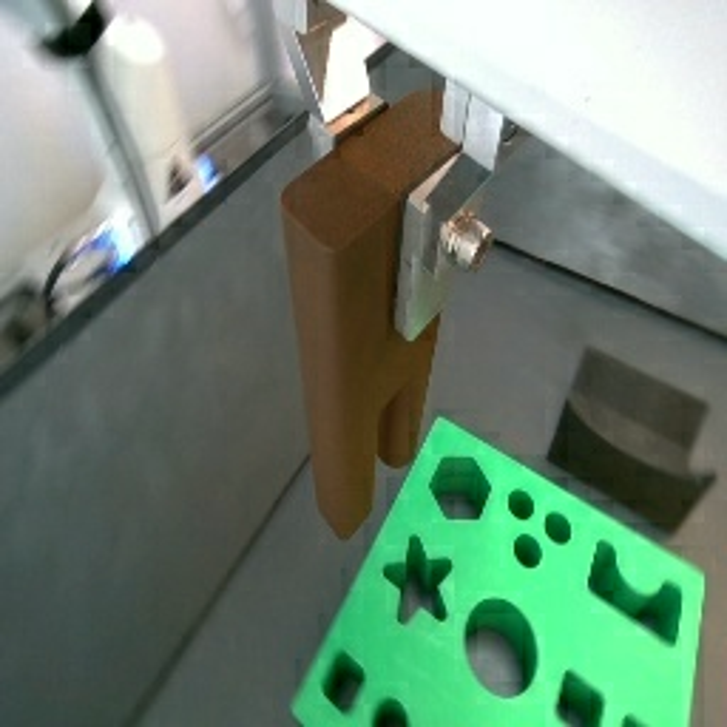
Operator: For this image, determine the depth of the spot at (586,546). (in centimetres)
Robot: approx. 35.8 cm
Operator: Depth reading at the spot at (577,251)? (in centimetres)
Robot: approx. 58.4 cm
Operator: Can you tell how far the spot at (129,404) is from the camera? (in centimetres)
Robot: approx. 38.1 cm
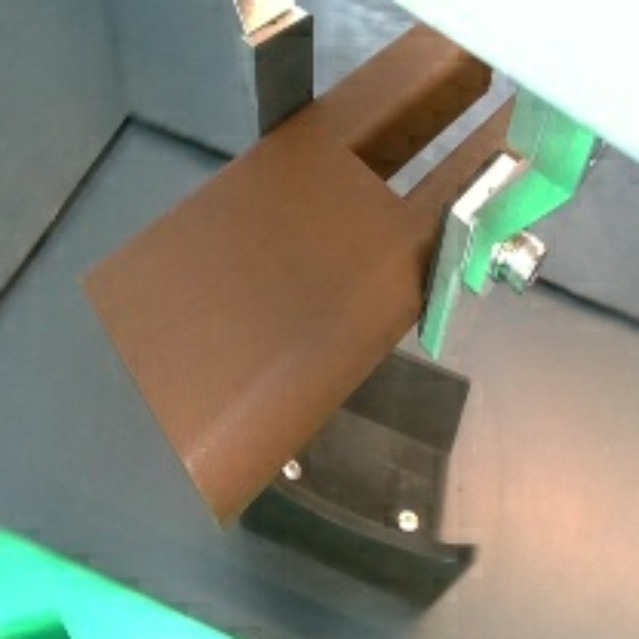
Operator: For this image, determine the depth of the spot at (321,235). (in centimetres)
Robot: approx. 13.6 cm
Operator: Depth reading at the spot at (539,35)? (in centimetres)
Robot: approx. 6.7 cm
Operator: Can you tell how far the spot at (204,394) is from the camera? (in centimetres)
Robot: approx. 11.3 cm
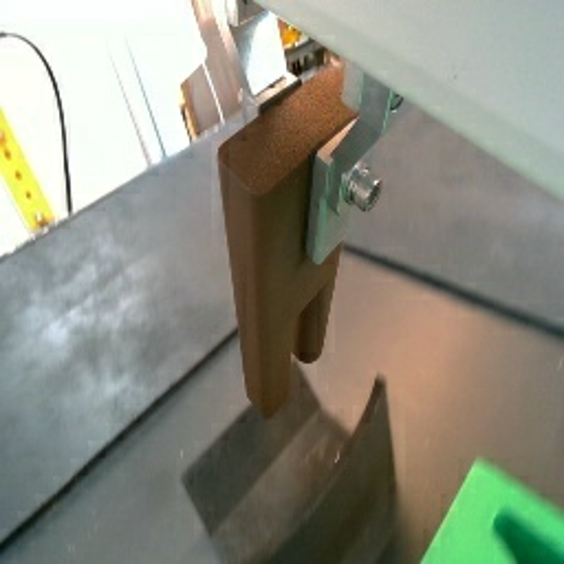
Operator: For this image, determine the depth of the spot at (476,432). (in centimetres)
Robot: approx. 25.6 cm
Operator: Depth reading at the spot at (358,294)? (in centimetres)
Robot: approx. 40.6 cm
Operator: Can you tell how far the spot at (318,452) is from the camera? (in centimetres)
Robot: approx. 27.6 cm
